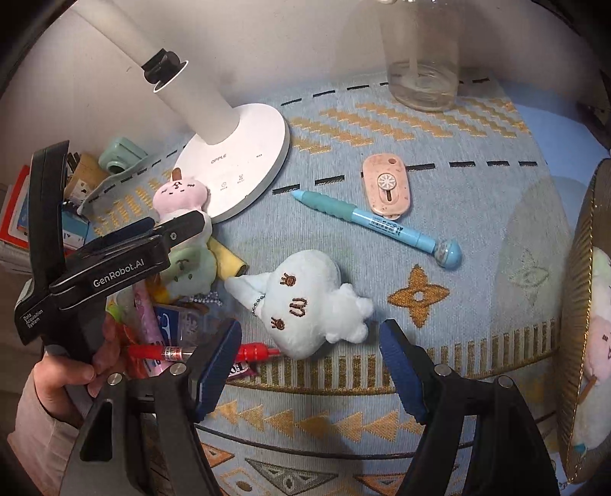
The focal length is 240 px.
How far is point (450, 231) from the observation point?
0.152 metres

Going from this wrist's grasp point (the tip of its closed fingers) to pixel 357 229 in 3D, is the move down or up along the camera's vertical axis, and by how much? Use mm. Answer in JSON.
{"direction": "up", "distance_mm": 60}

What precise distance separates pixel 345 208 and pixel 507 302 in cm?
14.5

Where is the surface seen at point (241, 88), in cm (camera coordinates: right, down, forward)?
(-8.7, -21.6, 22.7)

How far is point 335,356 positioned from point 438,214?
0.131 m

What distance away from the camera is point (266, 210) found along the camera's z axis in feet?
0.671

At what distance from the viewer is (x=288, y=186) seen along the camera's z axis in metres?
0.203

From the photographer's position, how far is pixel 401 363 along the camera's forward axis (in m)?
0.084

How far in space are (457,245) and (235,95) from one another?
29.9cm

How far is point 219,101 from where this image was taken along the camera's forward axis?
0.192m

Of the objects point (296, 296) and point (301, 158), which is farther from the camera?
point (301, 158)

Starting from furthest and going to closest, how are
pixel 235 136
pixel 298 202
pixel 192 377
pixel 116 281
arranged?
pixel 235 136
pixel 298 202
pixel 116 281
pixel 192 377

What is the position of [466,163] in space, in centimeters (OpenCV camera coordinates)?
(13.4, -8.4, 15.7)

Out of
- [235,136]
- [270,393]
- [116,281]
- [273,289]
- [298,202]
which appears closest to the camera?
[116,281]

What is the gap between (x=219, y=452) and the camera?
0.538 ft

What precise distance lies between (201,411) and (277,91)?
12.47 inches

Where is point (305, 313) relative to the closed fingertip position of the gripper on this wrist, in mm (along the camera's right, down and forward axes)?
(-4, -6, 4)

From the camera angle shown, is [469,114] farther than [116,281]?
Yes

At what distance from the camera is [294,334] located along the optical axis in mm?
134

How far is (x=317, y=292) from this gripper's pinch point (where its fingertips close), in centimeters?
2.0

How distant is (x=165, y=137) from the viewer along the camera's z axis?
0.286 metres

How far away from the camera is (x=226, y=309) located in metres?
0.195

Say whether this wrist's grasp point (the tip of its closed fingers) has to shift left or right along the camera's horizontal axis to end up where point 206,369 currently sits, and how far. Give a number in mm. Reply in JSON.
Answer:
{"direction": "left", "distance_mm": 39}

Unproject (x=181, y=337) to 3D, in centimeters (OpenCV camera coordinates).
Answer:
(-11.1, 6.6, 17.3)

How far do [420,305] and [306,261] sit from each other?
8.5cm

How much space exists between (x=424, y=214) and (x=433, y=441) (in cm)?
15.4

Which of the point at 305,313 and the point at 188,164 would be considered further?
the point at 188,164
